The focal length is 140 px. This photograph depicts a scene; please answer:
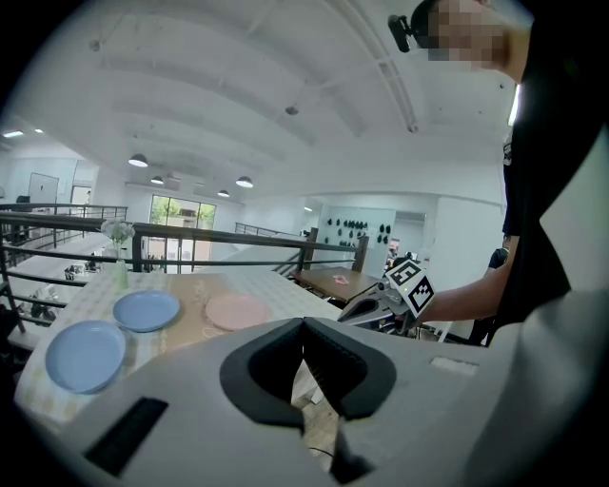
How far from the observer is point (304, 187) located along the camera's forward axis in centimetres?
376.8

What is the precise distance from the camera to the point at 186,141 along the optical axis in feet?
9.265

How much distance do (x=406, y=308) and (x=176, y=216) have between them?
6.191 m

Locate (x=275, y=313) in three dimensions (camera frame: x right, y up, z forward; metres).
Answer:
(-0.125, -0.305, 0.604)

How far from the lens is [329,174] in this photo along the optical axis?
322.7 cm

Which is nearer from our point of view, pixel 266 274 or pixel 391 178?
pixel 266 274

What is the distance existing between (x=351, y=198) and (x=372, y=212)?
782 mm

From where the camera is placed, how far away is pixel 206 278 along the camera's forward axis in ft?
2.527

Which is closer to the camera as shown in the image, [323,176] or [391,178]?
[391,178]

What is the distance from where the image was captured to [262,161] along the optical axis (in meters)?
4.144

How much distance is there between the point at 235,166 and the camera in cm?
424.4

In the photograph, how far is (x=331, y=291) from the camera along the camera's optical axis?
1.036m

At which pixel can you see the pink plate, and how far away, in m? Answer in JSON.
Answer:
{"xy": [238, 311], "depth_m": 0.530}

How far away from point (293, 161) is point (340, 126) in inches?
72.12

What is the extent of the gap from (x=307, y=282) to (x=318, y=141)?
3727mm

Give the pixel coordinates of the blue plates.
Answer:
(84, 354)

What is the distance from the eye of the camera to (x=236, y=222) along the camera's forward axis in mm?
5134

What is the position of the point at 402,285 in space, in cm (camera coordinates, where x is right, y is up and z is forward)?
(18.0, -7.3, 22.6)

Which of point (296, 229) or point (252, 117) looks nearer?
point (252, 117)
